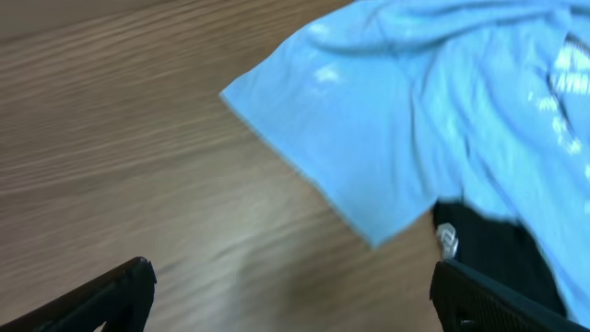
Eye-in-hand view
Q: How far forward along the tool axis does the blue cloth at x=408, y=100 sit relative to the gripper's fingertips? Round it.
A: 19 centimeters.
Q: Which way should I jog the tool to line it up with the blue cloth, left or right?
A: Right.
